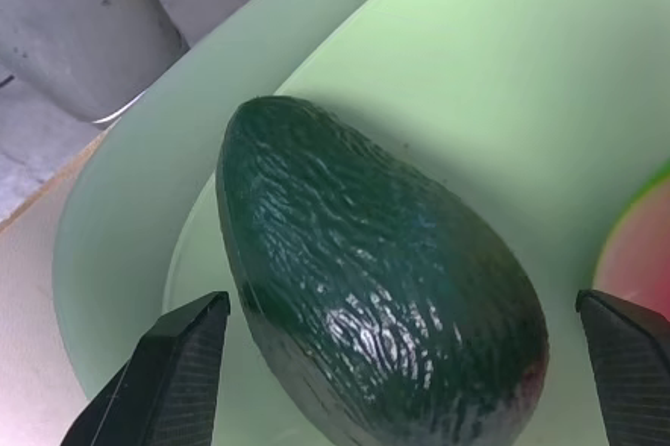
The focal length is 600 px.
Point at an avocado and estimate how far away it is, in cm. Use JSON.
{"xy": [396, 320], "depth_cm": 10.9}
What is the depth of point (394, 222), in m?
0.114
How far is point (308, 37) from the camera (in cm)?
15.8
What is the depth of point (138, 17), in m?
0.311
